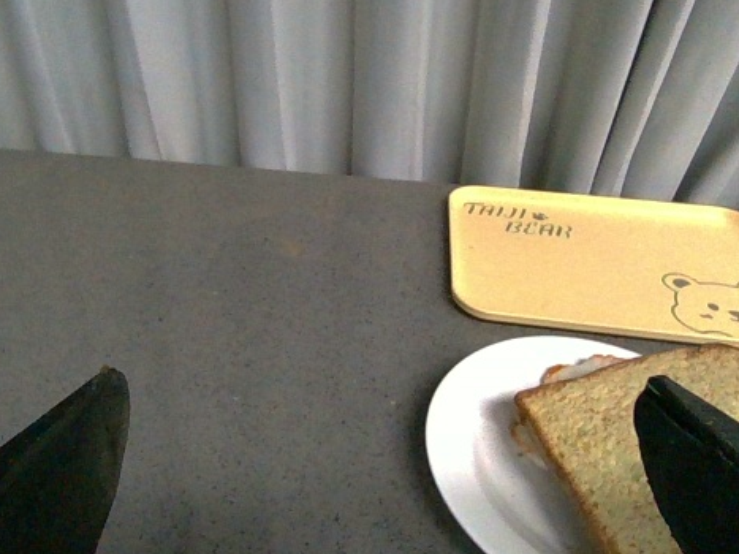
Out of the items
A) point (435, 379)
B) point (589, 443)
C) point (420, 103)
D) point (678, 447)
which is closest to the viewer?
point (678, 447)

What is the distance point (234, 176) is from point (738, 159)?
0.538 meters

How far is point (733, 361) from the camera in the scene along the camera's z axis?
16.06 inches

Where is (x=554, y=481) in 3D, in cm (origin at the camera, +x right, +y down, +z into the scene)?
(10.7, 11.9, 37.9)

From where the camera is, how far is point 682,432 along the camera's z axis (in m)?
0.092

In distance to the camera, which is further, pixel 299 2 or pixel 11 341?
pixel 299 2

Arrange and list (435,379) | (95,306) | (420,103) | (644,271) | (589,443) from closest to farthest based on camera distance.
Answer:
(589,443) → (435,379) → (95,306) → (644,271) → (420,103)

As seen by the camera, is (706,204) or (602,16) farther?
(706,204)

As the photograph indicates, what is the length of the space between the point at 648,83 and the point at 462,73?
180 mm

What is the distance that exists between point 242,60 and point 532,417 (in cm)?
47.2

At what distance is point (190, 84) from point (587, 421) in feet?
1.787

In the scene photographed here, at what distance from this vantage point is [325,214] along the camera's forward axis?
66.0cm

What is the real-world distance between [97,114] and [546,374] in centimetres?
57.6

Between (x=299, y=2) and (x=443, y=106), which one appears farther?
(x=443, y=106)

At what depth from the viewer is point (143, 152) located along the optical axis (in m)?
0.725

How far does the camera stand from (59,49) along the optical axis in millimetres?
662

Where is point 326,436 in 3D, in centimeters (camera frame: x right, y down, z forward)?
(-2.8, 10.1, 40.2)

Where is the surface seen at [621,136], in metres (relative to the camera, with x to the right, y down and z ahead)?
(0.257, -0.144, 0.663)

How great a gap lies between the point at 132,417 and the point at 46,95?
0.457m

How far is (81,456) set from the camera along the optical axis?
0.082 meters

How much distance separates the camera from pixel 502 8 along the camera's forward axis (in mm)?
603

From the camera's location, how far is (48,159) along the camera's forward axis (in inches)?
29.20

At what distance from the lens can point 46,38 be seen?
0.648m
